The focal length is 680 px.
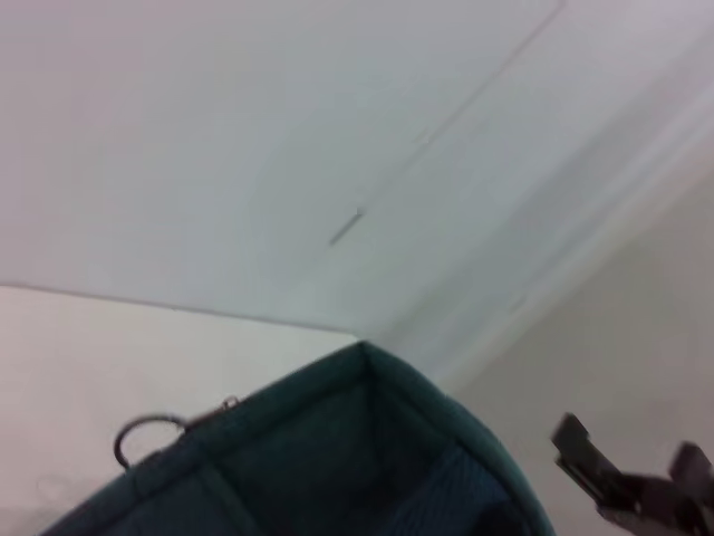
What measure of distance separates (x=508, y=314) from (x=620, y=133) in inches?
19.04

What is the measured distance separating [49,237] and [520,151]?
466 mm

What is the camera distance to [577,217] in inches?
40.08

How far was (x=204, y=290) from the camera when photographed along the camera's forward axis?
54.3 centimetres

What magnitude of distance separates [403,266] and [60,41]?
49.3 cm

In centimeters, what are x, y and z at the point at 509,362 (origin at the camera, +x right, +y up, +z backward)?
(34.6, -19.8, -148.0)

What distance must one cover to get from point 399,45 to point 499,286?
0.66 m

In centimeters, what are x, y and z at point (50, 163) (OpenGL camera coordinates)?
(-15.2, 5.5, -34.9)

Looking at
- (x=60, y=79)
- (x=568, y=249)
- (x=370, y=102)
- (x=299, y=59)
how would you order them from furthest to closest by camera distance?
(x=568, y=249), (x=370, y=102), (x=299, y=59), (x=60, y=79)

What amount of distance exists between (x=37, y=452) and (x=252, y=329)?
1.014 ft

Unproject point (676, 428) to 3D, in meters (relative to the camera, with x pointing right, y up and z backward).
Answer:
(0.665, -0.320, -1.396)

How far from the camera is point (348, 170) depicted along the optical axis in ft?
1.71

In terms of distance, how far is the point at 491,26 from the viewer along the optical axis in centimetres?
48.5

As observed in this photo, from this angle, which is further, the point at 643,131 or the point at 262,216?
the point at 643,131

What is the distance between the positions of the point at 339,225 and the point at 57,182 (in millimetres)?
268

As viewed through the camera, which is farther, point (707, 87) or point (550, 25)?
point (707, 87)

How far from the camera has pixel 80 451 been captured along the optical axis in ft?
1.15

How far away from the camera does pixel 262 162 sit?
17.77 inches

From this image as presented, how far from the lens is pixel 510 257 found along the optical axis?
966 mm

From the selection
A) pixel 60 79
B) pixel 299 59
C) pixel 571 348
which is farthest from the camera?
pixel 571 348

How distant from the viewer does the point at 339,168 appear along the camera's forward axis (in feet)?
1.68

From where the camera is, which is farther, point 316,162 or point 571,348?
point 571,348

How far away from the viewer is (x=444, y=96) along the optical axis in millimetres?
520
